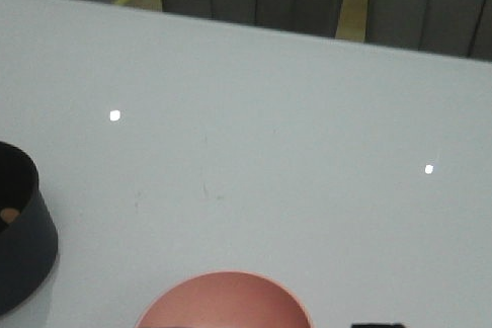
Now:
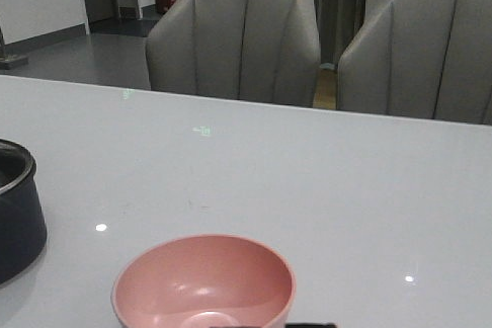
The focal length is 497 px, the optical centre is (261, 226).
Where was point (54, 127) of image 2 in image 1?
[53, 73]
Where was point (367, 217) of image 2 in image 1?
[390, 210]
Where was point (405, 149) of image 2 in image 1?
[436, 108]
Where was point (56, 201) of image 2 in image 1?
[63, 188]
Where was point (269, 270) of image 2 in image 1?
[287, 315]
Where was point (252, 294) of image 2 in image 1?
out of view
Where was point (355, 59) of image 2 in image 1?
out of view
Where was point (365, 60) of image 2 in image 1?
out of view
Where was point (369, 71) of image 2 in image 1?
out of view
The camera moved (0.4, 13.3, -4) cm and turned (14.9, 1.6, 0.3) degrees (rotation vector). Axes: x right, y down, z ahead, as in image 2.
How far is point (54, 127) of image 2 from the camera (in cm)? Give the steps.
Match in image 1: (53, 73)
Lens distortion: small
With the camera's turn undone = (53, 73) rotated by (-14.9, -1.6, -0.3) degrees = (46, 207)
Parallax in y = 207 - 127 = 80 px
Pixels from centre = 207 - 226 = -19 px
Depth = (focal length * move down - pixels from centre * move ahead) / parallax = (497 * 13.3 - (-19) * (-4)) / 80 = (6610.1 - 76) / 80 = 6534.1 / 80 = 81.7 cm
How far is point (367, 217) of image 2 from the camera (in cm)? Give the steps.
Match in image 1: (390, 210)
Lens distortion: small
With the camera's turn undone = (390, 210) rotated by (-14.9, -1.6, -0.3) degrees = (379, 340)
Parallax in y = 340 - 217 = 123 px
Pixels from centre = 340 - 226 = 114 px
Depth = (focal length * move down - pixels from centre * move ahead) / parallax = (497 * 13.3 - 114 * (-4)) / 123 = (6610.1 - (-456)) / 123 = 7066.1 / 123 = 57.4 cm
